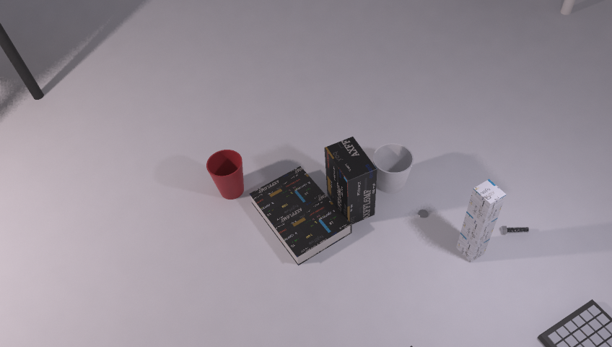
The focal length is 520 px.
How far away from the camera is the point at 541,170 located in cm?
114.5

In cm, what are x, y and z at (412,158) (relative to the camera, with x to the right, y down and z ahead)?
(22.3, -3.1, 108.3)

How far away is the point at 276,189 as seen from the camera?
1124 millimetres

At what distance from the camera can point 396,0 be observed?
161.0 cm

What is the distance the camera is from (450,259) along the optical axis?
1.021 m

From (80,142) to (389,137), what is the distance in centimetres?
77.4

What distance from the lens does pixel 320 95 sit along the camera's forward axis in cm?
135.6

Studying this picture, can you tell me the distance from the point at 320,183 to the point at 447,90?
17.32 inches

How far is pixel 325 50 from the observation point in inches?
58.08

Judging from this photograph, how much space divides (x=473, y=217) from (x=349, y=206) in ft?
0.782

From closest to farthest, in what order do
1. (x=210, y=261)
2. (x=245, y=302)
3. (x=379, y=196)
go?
1. (x=245, y=302)
2. (x=210, y=261)
3. (x=379, y=196)

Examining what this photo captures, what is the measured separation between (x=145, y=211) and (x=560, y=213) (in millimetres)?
889

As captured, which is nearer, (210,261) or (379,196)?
(210,261)

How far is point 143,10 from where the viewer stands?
1675mm

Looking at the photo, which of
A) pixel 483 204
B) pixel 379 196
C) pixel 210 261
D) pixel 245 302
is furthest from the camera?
pixel 379 196

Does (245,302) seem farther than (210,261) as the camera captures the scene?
No

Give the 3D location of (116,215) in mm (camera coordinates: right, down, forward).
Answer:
(-422, 92, 1151)

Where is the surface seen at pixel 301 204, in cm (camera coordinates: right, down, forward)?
(-1.0, 6.5, 109.3)

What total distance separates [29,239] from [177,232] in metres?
0.325

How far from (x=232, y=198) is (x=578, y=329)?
719 millimetres

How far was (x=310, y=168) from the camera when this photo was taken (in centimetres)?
119.7

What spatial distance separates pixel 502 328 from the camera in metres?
0.926
